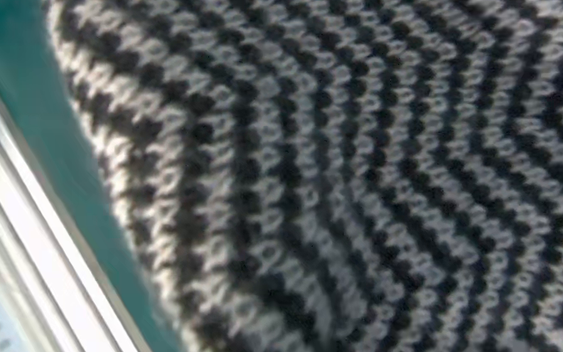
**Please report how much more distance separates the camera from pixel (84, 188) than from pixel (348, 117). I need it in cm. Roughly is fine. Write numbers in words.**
Thirteen centimetres

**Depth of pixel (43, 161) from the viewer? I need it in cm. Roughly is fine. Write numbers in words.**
Twenty-six centimetres

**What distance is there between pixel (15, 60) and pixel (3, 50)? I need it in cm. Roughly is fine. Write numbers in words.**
One centimetre

